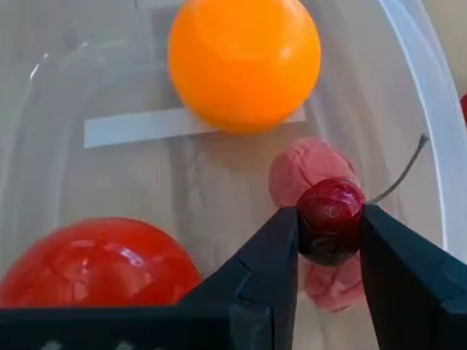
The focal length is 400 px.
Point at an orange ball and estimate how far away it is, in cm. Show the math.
Pixel: (244, 52)
Endpoints: (168, 55), (319, 55)
Span in pixels = 319 - 168 = 151 px
Physical span ≈ 5.1 cm
Depth = focal length * physical span / span in pixels = 400 * 5.1 / 151 = 13.5 cm
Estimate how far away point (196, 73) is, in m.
0.12
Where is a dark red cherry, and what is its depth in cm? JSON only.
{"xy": [332, 216], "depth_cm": 9.7}
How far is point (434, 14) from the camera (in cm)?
19.7
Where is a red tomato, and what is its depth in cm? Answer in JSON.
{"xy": [95, 271], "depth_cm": 9.3}
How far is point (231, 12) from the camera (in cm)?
12.7
